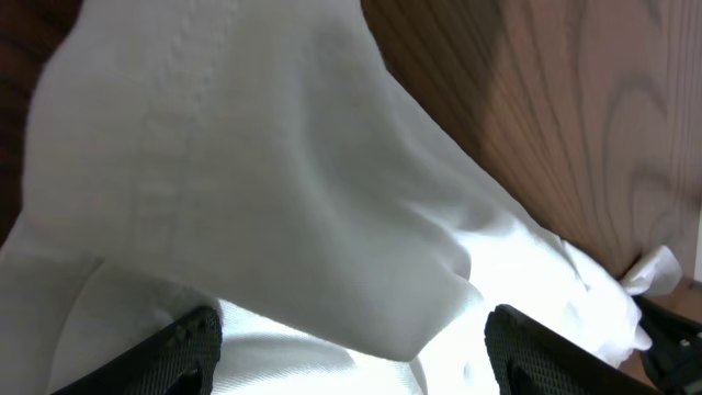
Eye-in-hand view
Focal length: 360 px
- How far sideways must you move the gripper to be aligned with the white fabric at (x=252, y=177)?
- Left by 0.9 inches.
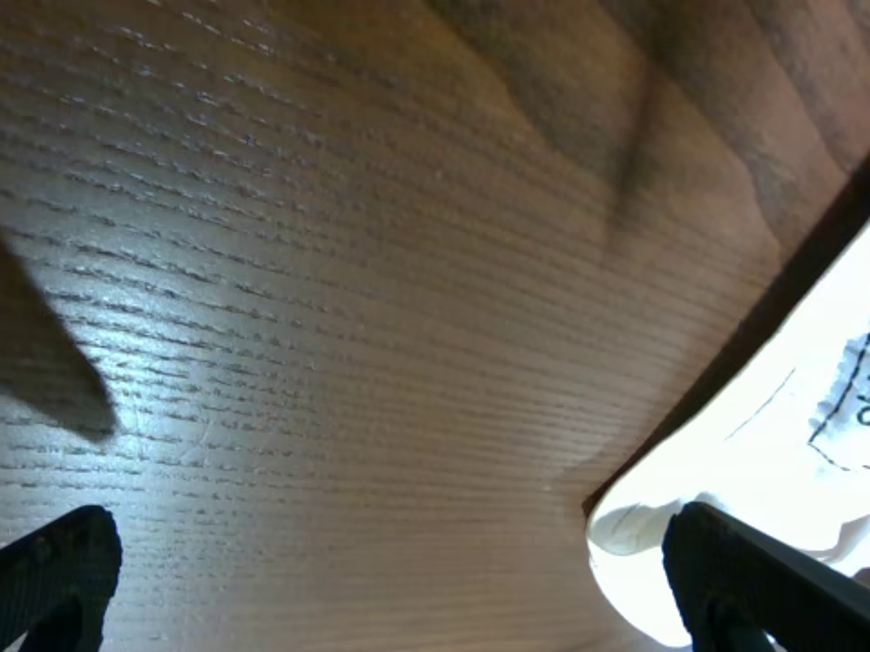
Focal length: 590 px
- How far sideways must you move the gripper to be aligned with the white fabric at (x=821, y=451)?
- Right by 4.7 inches.
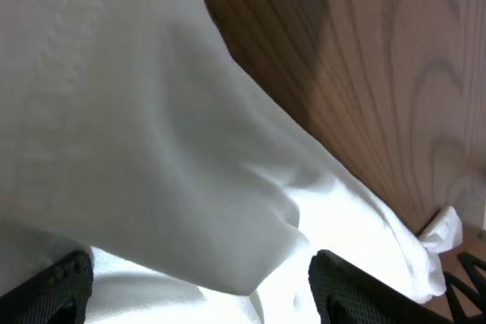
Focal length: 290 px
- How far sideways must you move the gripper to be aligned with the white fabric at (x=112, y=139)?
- Left by 0.9 inches.
